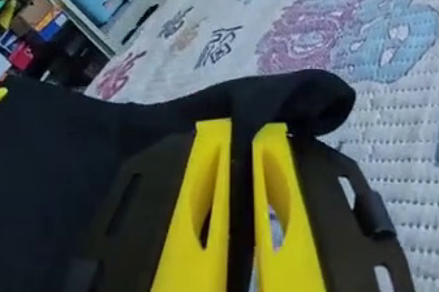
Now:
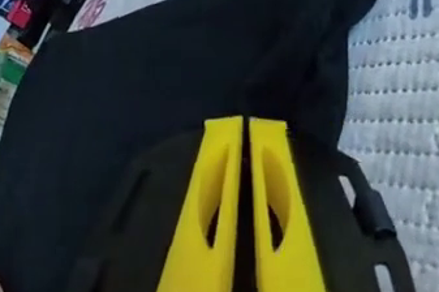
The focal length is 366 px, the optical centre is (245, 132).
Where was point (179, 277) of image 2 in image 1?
moved
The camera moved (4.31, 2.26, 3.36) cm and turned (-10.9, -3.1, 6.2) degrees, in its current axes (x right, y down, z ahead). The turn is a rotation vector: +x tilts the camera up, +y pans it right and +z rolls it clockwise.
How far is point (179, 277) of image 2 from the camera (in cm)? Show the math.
Same point in image 1: it moved, so can't triangulate
Estimated depth ~ 7.0 cm
